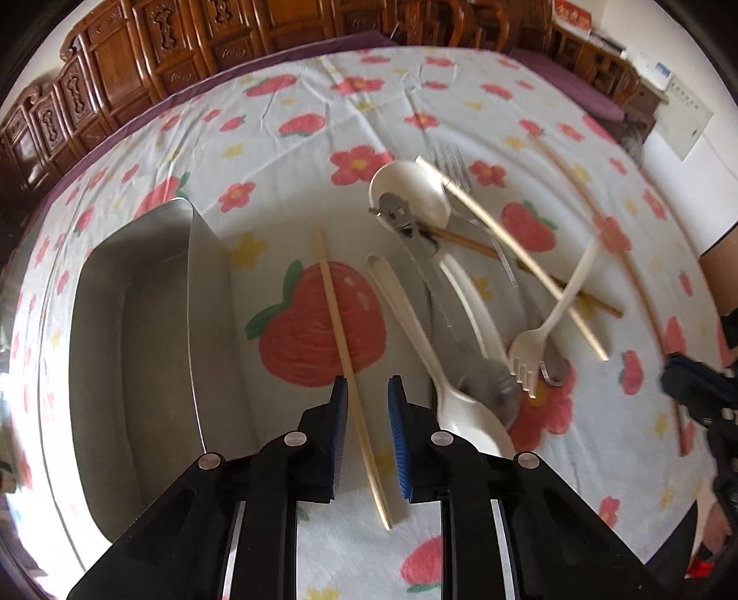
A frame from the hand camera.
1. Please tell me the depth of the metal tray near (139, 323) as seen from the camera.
~16.8 cm
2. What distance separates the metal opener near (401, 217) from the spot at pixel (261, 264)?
~9.8 cm
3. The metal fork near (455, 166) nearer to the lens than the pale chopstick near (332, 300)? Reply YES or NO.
NO
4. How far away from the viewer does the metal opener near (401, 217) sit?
~16.3 cm
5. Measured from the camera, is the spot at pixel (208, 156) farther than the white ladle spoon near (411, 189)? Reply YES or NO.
YES
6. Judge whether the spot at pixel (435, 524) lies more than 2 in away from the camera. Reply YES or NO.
YES
